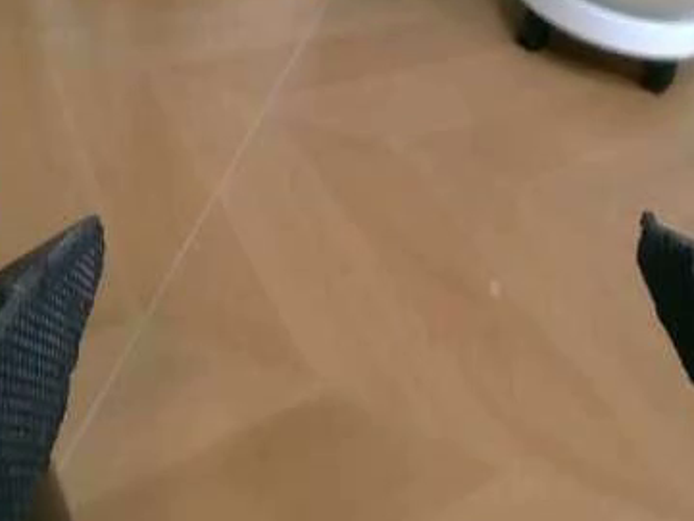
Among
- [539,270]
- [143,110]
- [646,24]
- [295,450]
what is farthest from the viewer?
[646,24]

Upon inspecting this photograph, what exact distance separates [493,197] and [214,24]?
1.864 ft

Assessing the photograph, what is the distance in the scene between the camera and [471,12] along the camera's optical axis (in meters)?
1.308

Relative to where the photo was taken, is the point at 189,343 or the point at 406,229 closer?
the point at 189,343

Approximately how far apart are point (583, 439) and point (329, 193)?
0.393 m

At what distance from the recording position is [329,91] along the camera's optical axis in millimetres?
1040

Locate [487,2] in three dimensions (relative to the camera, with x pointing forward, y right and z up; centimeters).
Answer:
(135.7, 30.0, 41.7)

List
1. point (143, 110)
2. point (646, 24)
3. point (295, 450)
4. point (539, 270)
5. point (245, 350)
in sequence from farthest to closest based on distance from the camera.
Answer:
1. point (646, 24)
2. point (143, 110)
3. point (539, 270)
4. point (245, 350)
5. point (295, 450)

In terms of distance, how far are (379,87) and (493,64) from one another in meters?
0.246

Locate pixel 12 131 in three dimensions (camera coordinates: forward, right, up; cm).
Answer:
(86.0, -48.1, 13.9)

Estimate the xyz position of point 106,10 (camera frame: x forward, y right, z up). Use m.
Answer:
(1.119, -0.447, 0.348)

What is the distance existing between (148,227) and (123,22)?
46.2cm

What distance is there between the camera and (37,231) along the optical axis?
73.8 centimetres

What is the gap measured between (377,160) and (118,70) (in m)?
0.442

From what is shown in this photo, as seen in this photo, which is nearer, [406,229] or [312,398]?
[312,398]

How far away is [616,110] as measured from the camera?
3.691 feet

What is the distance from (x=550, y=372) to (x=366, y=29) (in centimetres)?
67.2

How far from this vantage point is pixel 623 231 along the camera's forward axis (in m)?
0.899

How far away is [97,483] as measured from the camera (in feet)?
1.837

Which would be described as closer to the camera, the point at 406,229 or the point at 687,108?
the point at 406,229

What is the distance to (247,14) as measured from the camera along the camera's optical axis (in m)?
1.183

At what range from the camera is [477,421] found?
667mm

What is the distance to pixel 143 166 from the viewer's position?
0.850 meters
